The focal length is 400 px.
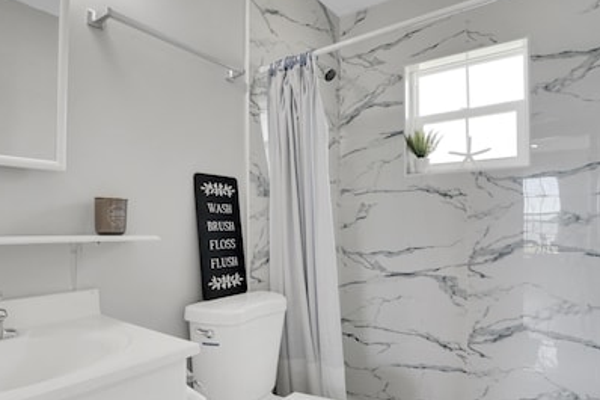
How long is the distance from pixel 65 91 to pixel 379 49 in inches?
73.9

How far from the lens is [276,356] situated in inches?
63.9

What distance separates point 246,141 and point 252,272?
64 centimetres

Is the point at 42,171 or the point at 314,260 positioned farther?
the point at 314,260

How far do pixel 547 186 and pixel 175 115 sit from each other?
1.78 metres

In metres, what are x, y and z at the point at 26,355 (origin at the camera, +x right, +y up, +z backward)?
(-0.72, -0.41, -0.99)

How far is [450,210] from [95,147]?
1.81 meters

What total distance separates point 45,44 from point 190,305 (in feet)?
3.34

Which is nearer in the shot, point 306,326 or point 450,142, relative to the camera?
point 306,326

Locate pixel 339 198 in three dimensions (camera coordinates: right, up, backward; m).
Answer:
(0.25, 0.00, -2.66)

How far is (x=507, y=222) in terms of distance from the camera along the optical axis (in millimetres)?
2149

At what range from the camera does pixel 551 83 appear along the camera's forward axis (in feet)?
6.87

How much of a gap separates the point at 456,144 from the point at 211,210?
1.45 meters

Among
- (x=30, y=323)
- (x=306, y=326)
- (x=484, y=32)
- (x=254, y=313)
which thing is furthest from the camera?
(x=484, y=32)

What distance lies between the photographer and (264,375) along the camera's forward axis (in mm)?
1558

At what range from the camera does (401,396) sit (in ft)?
7.70

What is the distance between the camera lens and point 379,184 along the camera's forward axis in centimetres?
252

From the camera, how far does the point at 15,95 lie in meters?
1.14

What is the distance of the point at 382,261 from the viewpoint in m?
2.48

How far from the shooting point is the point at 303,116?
191 centimetres

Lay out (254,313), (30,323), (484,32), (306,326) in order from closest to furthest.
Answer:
1. (30,323)
2. (254,313)
3. (306,326)
4. (484,32)

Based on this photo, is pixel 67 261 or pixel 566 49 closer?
pixel 67 261

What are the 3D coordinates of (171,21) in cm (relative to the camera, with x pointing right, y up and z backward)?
(-53, 72, -165)
